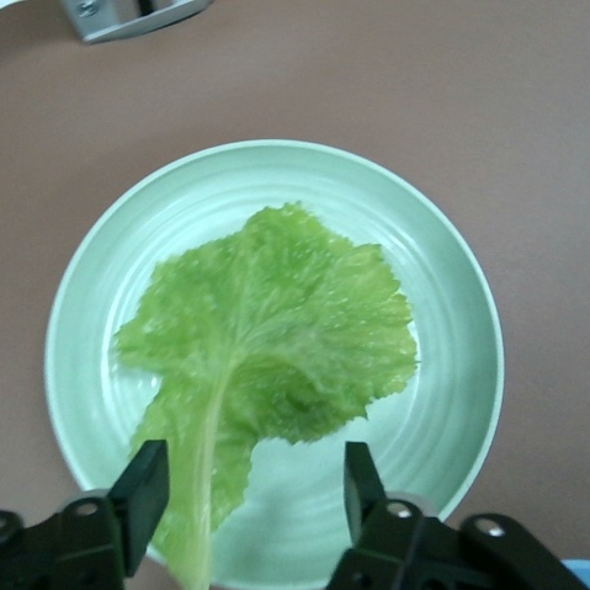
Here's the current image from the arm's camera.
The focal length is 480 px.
> For the gripper to line up with the lettuce leaf seen at column 271, row 329, what vertical move in the gripper's own frame is needed in metres?
up 0.046 metres
> Figure out whether the plate seen at column 430, row 431 lies left or right of the hand.
right
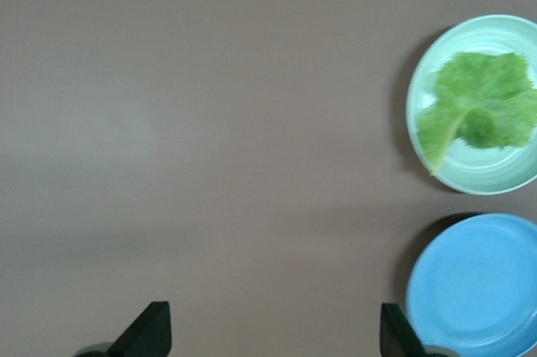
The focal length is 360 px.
> For the gripper to line up with the lettuce leaf seen at column 488, row 105, what vertical move in the gripper's own frame is needed in metres?
up 0.134 metres
> Figure out whether the lettuce leaf seen at column 488, row 105 lies left or right of the hand.
right
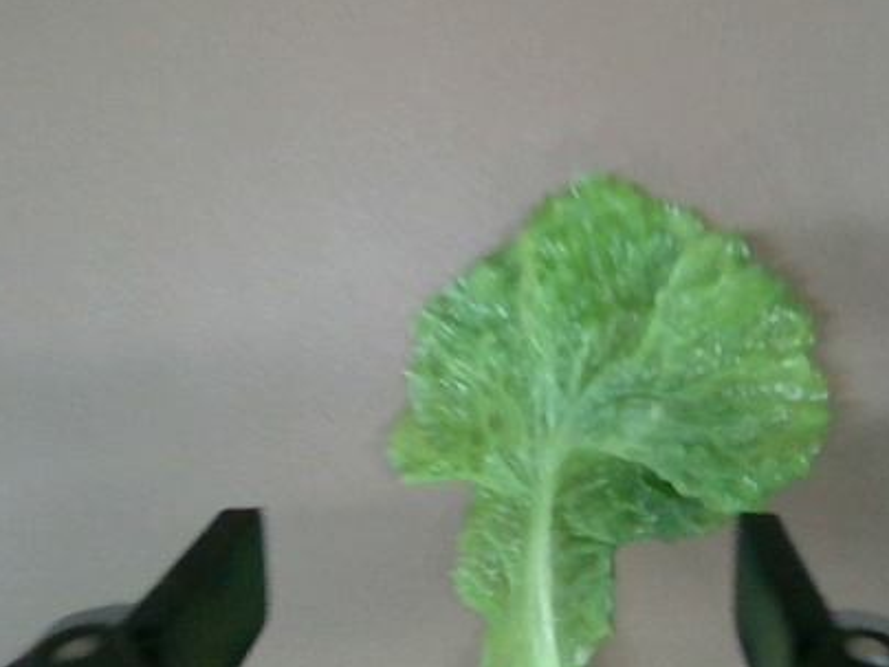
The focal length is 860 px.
> For the gripper to line up with the lettuce leaf seen at column 617, row 377, what vertical move in the gripper's own frame is needed in metres?
up 0.016 metres
> Figure out whether the lettuce leaf seen at column 617, row 377 lies left or right of the hand.
right
